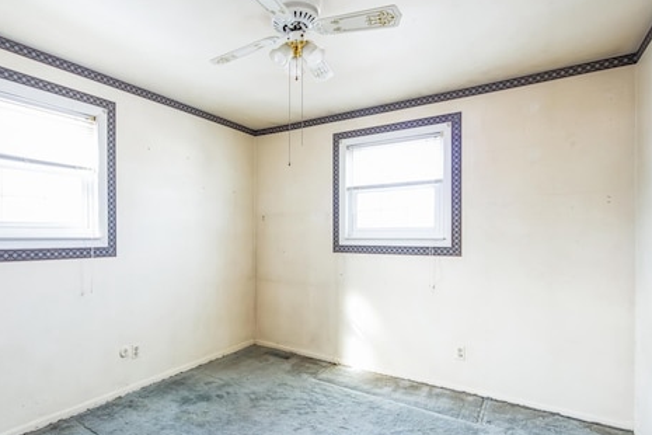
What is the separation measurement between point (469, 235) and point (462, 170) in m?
0.56

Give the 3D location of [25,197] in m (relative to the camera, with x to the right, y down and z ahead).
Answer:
(-2.11, -0.14, 2.48)

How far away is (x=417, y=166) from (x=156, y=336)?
2.89 metres

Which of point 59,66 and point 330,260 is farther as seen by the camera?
point 330,260

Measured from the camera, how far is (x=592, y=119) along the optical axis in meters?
3.10

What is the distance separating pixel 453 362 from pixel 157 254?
9.27ft

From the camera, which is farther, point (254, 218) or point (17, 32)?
point (254, 218)

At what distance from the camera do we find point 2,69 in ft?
7.65

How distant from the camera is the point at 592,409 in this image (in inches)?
118

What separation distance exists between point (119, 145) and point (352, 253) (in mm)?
2406

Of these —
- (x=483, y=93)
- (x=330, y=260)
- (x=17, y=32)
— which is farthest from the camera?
(x=330, y=260)

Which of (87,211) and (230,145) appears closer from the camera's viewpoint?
(87,211)

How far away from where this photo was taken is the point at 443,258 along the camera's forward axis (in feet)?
11.7

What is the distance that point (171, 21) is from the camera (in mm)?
2278

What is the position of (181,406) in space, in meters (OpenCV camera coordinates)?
(-1.15, 1.49, 2.85)

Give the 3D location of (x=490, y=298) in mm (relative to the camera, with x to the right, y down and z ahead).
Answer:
(1342, 684, 3357)

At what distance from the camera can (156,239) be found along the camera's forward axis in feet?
11.1

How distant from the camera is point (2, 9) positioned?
2059mm

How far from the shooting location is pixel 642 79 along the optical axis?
2857mm

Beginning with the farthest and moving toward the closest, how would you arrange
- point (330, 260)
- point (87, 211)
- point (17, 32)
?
1. point (330, 260)
2. point (87, 211)
3. point (17, 32)

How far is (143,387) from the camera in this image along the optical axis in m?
3.12

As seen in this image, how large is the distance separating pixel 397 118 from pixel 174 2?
232 cm

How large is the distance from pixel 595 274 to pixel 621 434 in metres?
1.09
